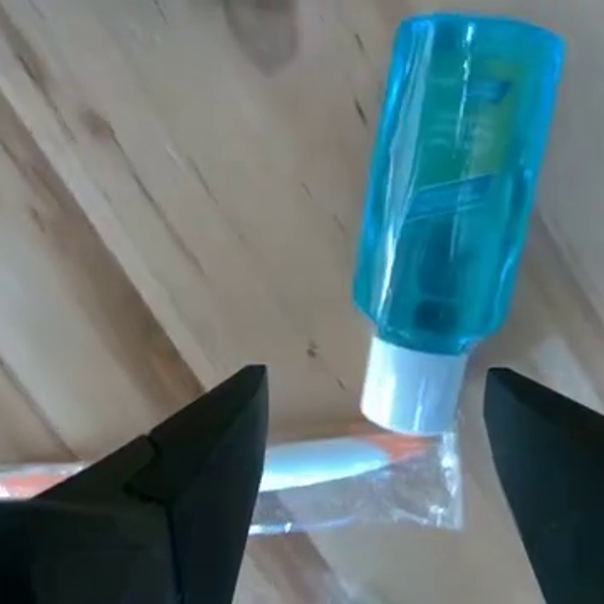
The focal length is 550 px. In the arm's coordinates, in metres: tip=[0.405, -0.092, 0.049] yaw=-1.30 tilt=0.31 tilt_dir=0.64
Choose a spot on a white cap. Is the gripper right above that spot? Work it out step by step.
White cap: at (413, 383)
Going straight down, the gripper lands at: (381, 385)
Gap right in the picture ≈ 0.007 m
Gap up in the picture ≈ 0.000 m
Picture right, in the arm's axes = (cos(yaw), sin(yaw)) = (cos(-1.30), sin(-1.30)) = (0.267, -0.964)
Picture up, in the arm's axes = (-sin(yaw), cos(yaw)) = (0.964, 0.267)
Move = gap right × picture right + gap up × picture up = 0.007 × (0.267, -0.964) + 0.000 × (0.964, 0.267) = (0.002, -0.007) m
Goal = tip + move = (0.405, -0.092) + (0.002, -0.007) = (0.407, -0.099) m
Distance to move = √(0.002² + (-0.007)²) = 0.007 m
Lined up (within 0.02 m)? 0.007 < 0.02, so yes
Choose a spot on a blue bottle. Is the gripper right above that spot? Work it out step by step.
Blue bottle: at (477, 64)
Going straight down, the gripper lands at: (381, 385)
Gap right in the picture ≈ 0.019 m
Gap up in the picture ≈ 0.068 m
Picture right, in the arm's axes = (cos(yaw), sin(yaw)) = (cos(-1.30), sin(-1.30)) = (0.267, -0.964)
Picture up, in the arm's axes = (-sin(yaw), cos(yaw)) = (0.964, 0.267)
Move = gap right × picture right + gap up × picture up = 0.019 × (0.267, -0.964) + 0.068 × (0.964, 0.267) = (0.071, 0.000) m
Goal = tip + move = (0.405, -0.092) + (0.071, 0.000) = (0.476, -0.092) m
Distance to move = √(0.071² + 0.000²) = 0.071 m
Lined up (within 0.02 m)? 0.071 ≥ 0.02, so no
